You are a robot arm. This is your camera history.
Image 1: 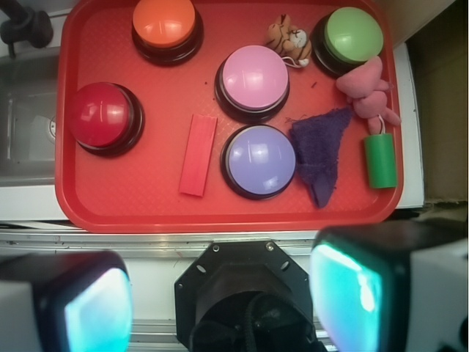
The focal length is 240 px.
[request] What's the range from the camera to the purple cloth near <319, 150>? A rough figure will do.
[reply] Around 27 cm.
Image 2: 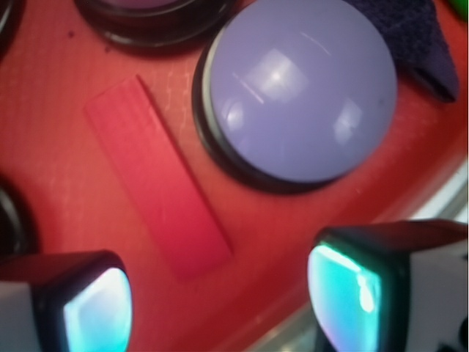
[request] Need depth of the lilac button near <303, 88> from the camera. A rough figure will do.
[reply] Around 8 cm.
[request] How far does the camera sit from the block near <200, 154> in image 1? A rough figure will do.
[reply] Around 27 cm.
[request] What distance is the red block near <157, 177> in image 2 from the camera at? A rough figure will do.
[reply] Around 11 cm.
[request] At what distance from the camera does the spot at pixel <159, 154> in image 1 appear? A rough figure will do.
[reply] Around 28 cm.
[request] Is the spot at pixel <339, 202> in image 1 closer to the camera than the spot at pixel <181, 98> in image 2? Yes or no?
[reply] No.
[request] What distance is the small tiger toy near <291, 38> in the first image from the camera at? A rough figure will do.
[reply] Around 26 cm.
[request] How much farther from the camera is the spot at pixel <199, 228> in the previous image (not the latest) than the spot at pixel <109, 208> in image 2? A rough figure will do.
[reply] 15 cm.
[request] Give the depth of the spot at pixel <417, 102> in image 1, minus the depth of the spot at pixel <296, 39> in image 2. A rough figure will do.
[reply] 22 cm.
